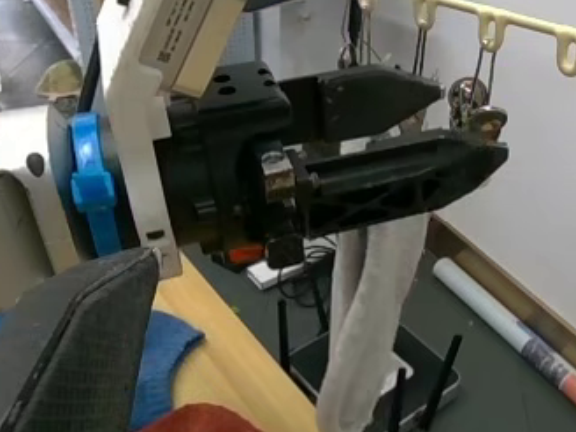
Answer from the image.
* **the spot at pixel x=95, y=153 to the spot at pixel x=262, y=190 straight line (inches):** 1.9
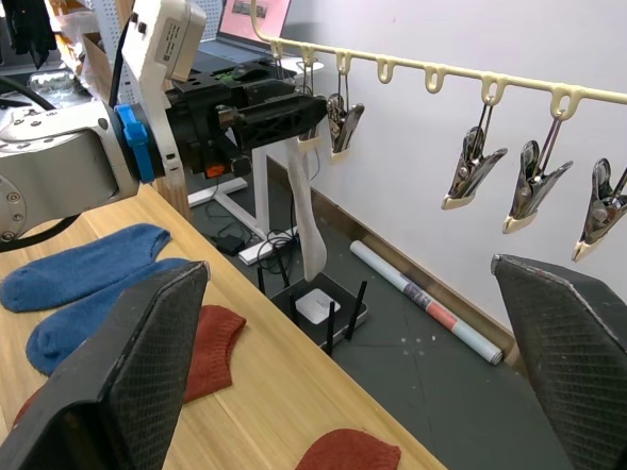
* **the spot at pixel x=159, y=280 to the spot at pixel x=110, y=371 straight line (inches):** 1.0
